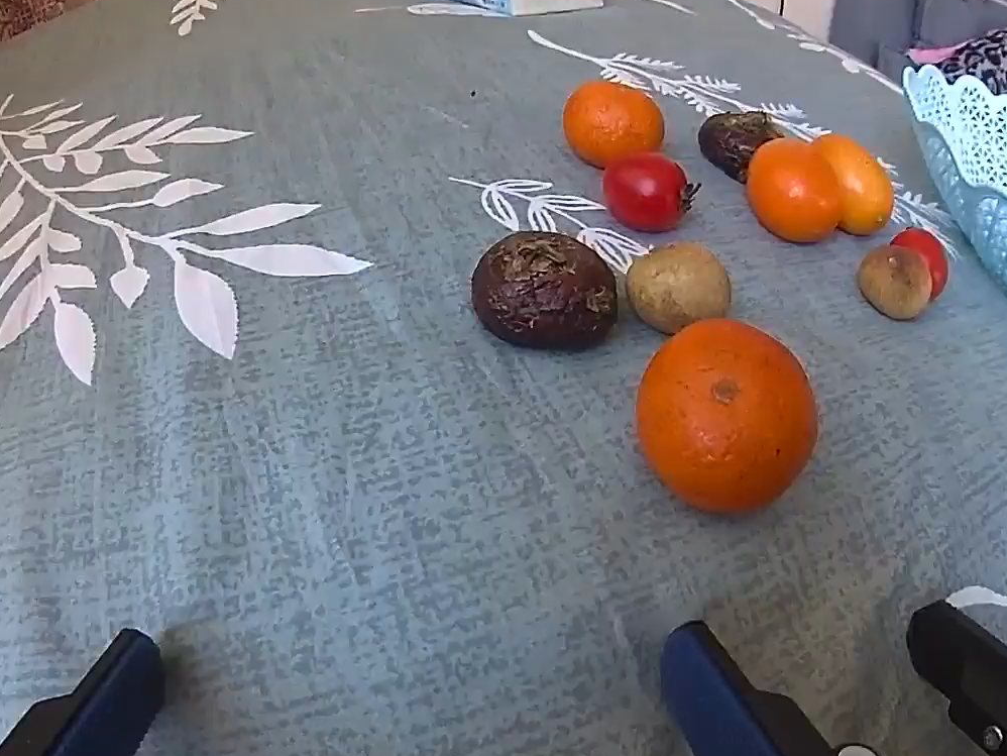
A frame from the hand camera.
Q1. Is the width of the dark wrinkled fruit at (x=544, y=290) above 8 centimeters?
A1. no

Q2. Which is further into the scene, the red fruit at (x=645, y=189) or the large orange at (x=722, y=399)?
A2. the red fruit

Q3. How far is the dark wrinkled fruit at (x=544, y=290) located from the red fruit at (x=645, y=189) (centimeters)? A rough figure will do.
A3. 7 centimeters

